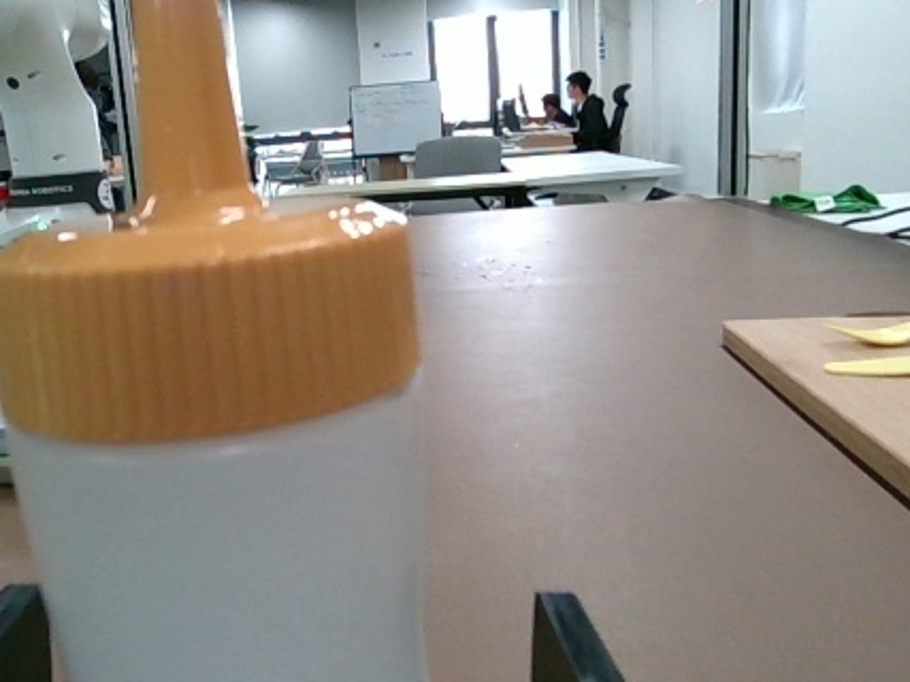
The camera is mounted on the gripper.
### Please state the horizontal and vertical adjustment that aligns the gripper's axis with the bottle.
Left by 0.4 centimeters / up by 6.4 centimeters.

